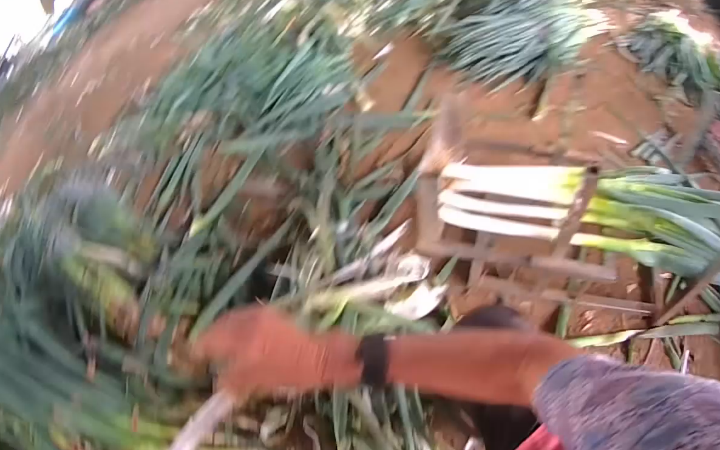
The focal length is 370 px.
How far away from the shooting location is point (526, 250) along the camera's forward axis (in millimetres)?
831

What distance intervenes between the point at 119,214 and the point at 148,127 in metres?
0.574

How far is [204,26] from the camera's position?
78.32 inches

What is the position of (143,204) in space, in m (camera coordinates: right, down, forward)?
(-0.752, -0.059, 1.141)

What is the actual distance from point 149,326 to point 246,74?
3.783ft

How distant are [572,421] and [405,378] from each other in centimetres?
16.2

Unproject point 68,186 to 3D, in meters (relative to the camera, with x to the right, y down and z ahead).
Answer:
(-1.247, -0.139, 1.232)

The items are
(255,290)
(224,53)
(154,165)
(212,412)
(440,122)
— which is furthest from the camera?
(224,53)

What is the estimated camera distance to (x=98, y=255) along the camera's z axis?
911 millimetres

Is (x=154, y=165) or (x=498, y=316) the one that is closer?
(x=498, y=316)

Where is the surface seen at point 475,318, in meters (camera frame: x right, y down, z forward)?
(0.256, 0.210, 0.789)

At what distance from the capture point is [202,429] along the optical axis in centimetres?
34.5

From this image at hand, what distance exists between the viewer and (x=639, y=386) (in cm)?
16.5

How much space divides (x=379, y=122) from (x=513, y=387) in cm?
104.7

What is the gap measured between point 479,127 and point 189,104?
1195mm

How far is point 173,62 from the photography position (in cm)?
186.7

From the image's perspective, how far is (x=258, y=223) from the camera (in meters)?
1.066

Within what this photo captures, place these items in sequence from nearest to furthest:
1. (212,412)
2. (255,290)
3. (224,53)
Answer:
1. (212,412)
2. (255,290)
3. (224,53)

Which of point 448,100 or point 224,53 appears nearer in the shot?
point 448,100

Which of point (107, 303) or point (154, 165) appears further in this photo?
point (154, 165)

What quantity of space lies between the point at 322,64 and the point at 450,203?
1.035 meters

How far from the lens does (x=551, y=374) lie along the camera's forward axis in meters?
0.253

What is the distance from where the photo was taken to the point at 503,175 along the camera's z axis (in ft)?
2.293
